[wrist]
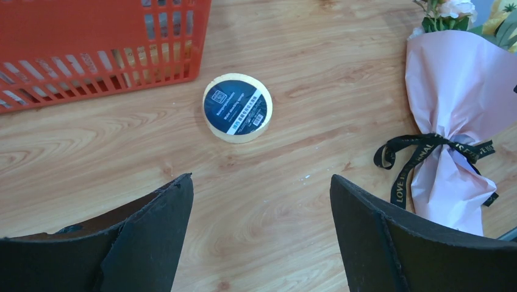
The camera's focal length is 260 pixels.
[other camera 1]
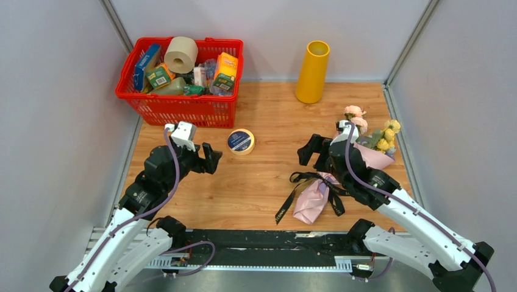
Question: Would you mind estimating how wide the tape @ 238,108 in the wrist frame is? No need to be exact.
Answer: About 0.10 m

